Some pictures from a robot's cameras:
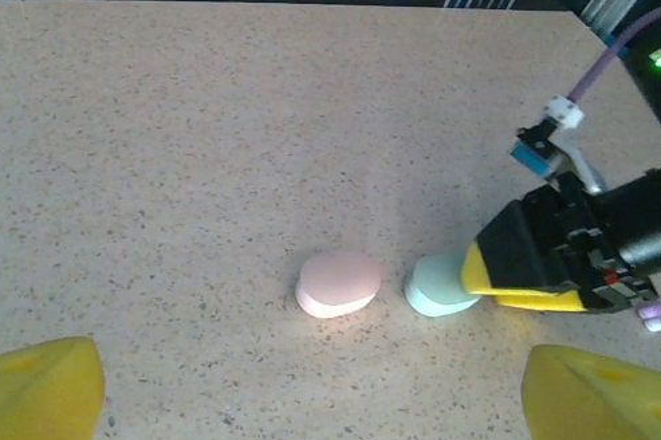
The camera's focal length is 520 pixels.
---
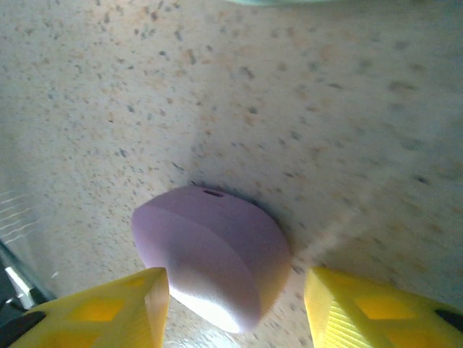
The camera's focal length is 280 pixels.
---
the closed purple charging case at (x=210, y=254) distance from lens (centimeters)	8.1
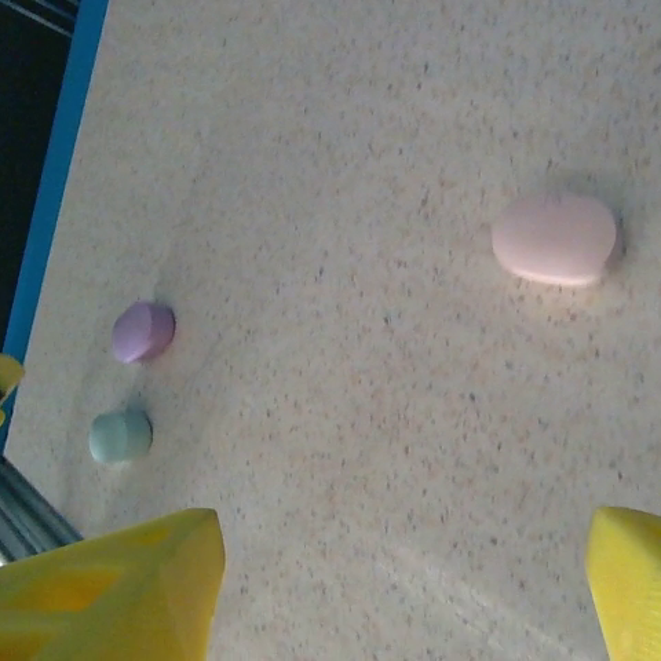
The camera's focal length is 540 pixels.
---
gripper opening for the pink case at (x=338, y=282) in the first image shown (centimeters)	5.8
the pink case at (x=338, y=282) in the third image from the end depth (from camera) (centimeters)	34.9
